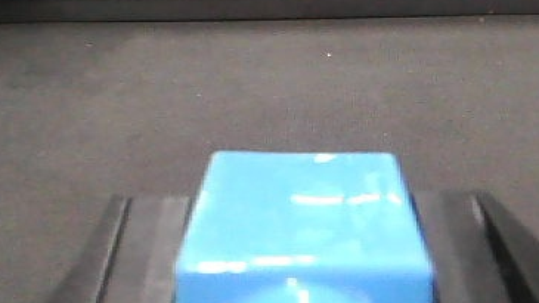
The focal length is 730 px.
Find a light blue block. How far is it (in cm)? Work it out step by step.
Pixel: (304, 275)
Opposite edges: (176, 289), (431, 289)
Size in the image = 431 − 176 = 255 px
Physical size ≈ 2.9 cm
Depth = focal length × physical size ÷ size in the image = 730 × 2.9 ÷ 255 = 8.3 cm
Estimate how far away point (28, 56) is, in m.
0.892
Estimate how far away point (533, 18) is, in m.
0.904
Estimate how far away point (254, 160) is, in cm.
10.8
